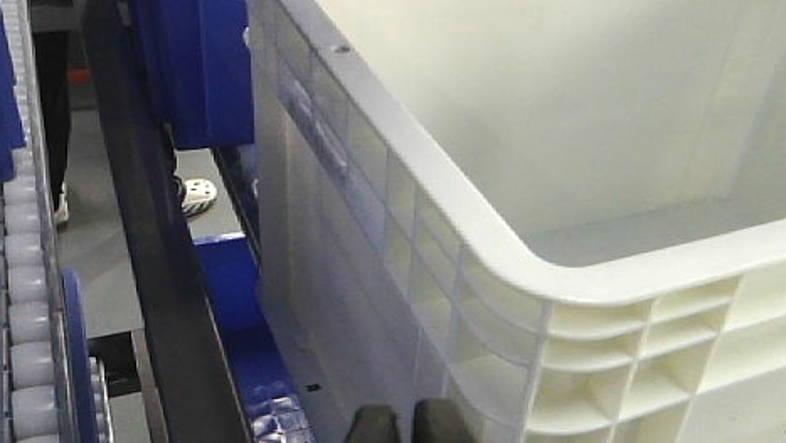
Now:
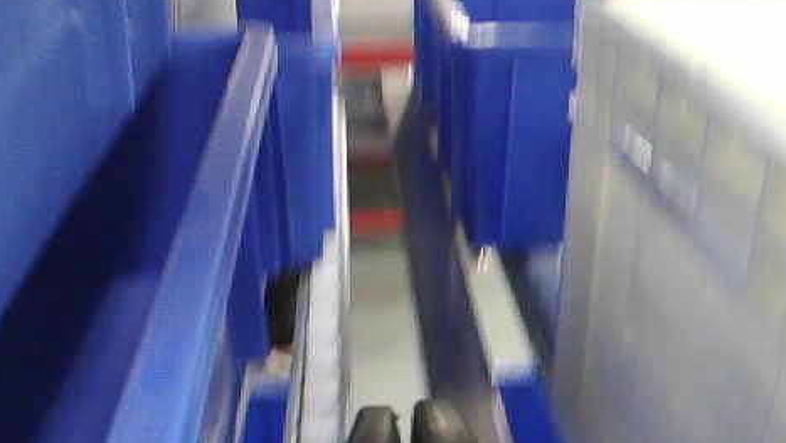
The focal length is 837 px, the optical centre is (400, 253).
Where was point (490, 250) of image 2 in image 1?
[200, 146]
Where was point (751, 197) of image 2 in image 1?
[381, 175]
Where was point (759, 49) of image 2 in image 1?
out of view
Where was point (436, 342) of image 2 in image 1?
[147, 259]
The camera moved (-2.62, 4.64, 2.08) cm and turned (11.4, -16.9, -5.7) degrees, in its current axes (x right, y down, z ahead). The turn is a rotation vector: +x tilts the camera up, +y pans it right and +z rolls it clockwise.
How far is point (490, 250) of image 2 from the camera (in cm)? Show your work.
Same point in image 1: (200, 146)
Lens distortion: small
Corrected for the turn = (200, 146) rotated by (-11.4, 16.9, 5.7) degrees = (454, 308)
Disparity in y = 308 - 250 = 58 px
Pixels from centre = 308 - 253 = 55 px
Depth = (focal length · move down - pixels from centre · move ahead) / disparity = (837 · 4.64 - 55 · 2.08) / 58 = (3883.68 - 114.4) / 58 = 3769.28 / 58 = 65.0 cm
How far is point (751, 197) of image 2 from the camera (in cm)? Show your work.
Same point in image 1: (381, 175)
Lens distortion: small
Corrected for the turn = (381, 175) rotated by (-11.4, 16.9, 5.7) degrees = (634, 354)
Disparity in y = 354 - 197 = 157 px
Pixels from centre = 354 - 253 = 101 px
Depth = (focal length · move down - pixels from centre · move ahead) / disparity = (837 · 4.64 - 101 · 2.08) / 157 = (3883.68 - 210.08) / 157 = 3673.6 / 157 = 23.4 cm
